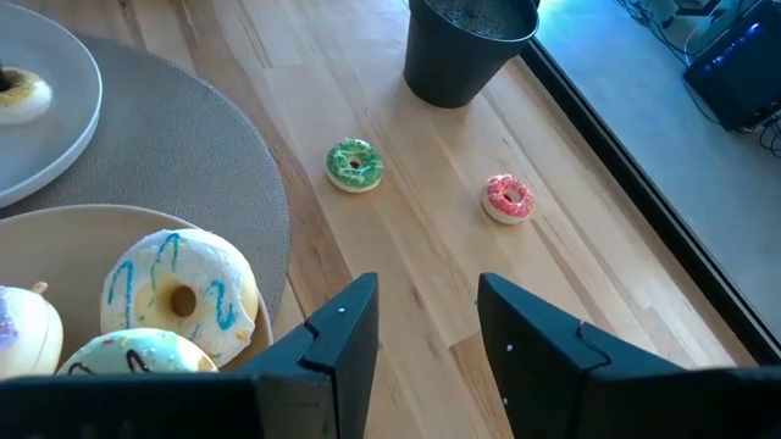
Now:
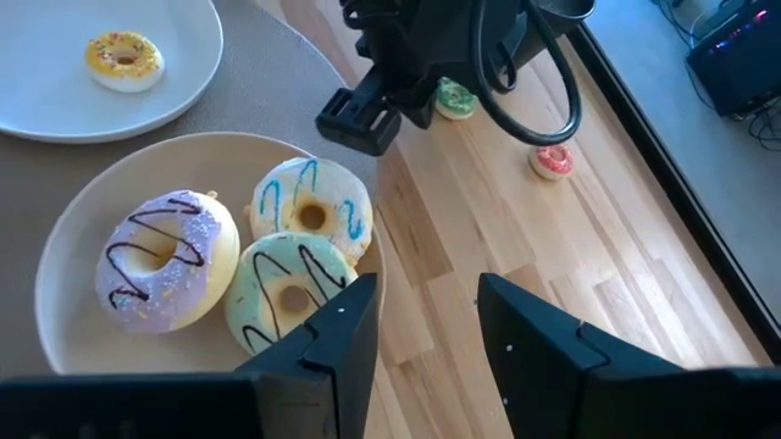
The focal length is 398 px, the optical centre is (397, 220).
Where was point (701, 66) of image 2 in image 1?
[699, 82]
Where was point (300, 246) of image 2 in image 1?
[129, 352]
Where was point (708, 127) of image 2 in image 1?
[715, 142]
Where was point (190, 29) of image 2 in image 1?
[71, 90]
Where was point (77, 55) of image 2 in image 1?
out of view
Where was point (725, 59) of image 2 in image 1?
[724, 73]
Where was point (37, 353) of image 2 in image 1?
out of view
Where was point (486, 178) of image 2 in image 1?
[427, 229]
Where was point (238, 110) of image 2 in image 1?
[123, 175]
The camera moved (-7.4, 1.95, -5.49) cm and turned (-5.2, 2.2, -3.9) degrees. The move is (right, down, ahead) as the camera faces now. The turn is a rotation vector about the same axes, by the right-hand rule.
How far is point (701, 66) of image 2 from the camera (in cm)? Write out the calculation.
In image 1: (699, 82)
Lens distortion: small
Corrected for the turn = (699, 82) rotated by (5.2, -2.2, 3.9) degrees = (695, 66)
Disparity in x = 695 - 701 = -6 px, too small to triangulate
Depth by eye: about 234.6 cm
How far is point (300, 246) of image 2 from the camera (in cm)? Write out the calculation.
In image 1: (129, 352)
Lens distortion: small
Corrected for the turn = (129, 352) rotated by (5.2, -2.2, 3.9) degrees = (106, 297)
Disparity in x = 106 - 300 = -194 px
Pixels from centre = 106 - 397 = -291 px
Depth = (focal length * move right - pixels from centre * move ahead) / disparity = (398 * (-7.4) - (-291) * (-5.49)) / (-194) = (-2945.2 - 1597.59) / (-194) = -4542.79 / (-194) = 23.4 cm
